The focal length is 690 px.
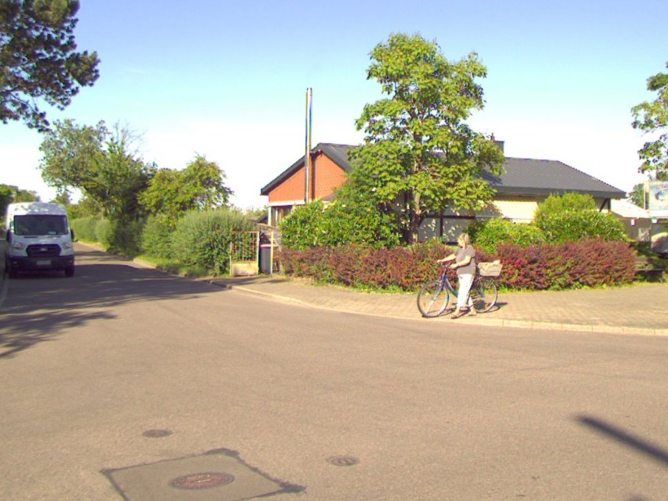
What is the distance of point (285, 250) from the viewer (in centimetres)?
2224

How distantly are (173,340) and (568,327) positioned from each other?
6.81m

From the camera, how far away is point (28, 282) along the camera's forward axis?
18.3 m

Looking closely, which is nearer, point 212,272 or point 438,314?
point 438,314

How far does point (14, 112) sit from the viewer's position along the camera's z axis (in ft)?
115

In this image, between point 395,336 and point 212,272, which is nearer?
point 395,336

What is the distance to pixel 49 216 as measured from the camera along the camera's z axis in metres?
23.7

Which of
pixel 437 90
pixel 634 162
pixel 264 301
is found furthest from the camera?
pixel 634 162

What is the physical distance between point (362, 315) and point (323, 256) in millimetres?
7097

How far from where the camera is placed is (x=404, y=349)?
876 centimetres

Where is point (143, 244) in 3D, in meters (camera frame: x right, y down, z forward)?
(-9.55, -0.32, 34.12)

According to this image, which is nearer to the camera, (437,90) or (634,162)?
(437,90)

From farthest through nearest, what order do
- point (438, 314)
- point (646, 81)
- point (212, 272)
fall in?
1. point (212, 272)
2. point (646, 81)
3. point (438, 314)

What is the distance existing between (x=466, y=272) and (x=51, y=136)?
47.3 meters

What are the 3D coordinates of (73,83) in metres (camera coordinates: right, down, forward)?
(-12.12, -7.44, 31.34)

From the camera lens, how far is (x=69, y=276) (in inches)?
812

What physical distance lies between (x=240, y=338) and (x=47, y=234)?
49.7 feet

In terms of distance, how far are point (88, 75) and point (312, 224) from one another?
1444 centimetres

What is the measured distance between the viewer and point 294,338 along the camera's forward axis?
9.24 m

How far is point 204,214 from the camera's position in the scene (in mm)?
24409

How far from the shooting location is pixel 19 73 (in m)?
28.8

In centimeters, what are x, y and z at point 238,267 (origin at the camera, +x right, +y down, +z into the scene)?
(-342, 56, 2446)

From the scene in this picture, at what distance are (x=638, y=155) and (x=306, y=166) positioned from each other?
649 inches
